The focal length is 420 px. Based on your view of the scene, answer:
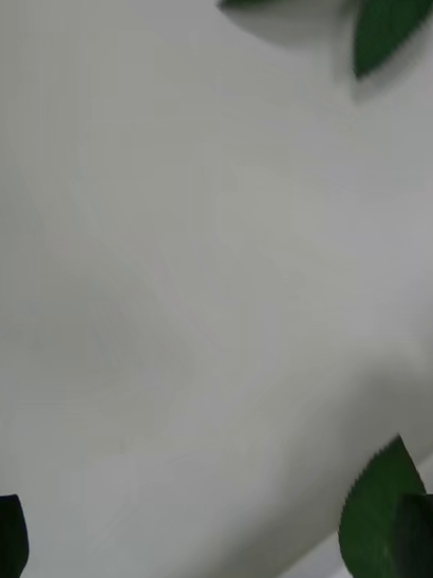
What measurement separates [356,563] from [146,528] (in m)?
0.123

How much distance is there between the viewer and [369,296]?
0.221m

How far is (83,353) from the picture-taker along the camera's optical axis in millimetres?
243

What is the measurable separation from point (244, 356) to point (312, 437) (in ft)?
0.189

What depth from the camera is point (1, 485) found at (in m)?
0.253

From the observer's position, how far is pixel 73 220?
24.1cm

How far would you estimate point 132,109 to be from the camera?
23.5cm

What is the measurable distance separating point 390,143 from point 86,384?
0.214 meters

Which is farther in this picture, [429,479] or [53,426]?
[53,426]

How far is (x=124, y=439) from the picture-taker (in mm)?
242

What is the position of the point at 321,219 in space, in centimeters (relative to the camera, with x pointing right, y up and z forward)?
(5.5, 3.7, 22.3)

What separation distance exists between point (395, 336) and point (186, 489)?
145 mm

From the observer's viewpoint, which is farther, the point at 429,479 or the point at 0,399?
the point at 0,399

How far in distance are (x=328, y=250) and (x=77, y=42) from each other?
7.29 inches

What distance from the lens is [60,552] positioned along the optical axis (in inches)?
9.82

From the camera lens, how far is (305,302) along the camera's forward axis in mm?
225

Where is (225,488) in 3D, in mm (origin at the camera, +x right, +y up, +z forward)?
(5, -115, 234)

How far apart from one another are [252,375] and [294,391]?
0.078 ft

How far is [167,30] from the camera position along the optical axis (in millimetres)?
231

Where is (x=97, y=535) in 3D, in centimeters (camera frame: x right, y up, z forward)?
(-7.3, -15.1, 24.6)
